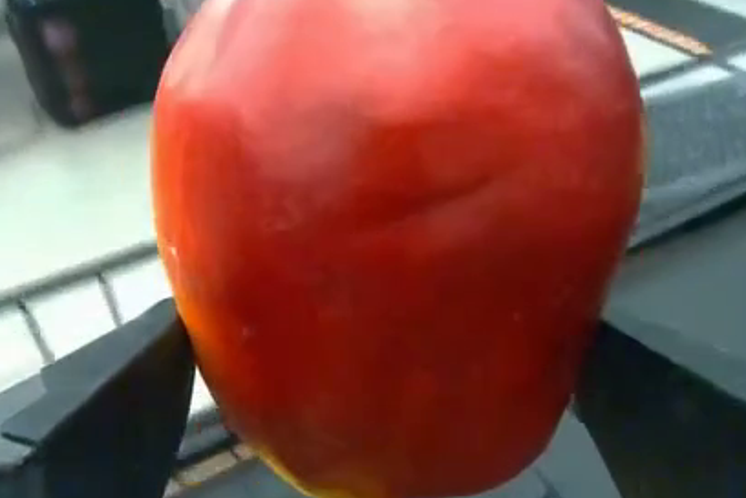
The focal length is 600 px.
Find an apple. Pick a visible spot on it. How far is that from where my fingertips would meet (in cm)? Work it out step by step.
Where the fingertips would meet: pixel (377, 335), depth: about 11.0 cm
Apple: pixel (401, 207), depth: about 6.5 cm
Ahead = object depth - fingertip depth = 6.5 - 11.0 = -4.5 cm
Right of the fingertips: about -0.2 cm
Down from the fingertips: about -2.2 cm
Straight-line distance = sqrt(ahead^2 + right^2 + down^2) = sqrt((-4.5)^2 + (-0.2)^2 + (-2.2)^2) = 5.0 cm
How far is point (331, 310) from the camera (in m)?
0.07
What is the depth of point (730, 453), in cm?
6.6
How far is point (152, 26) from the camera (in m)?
2.14
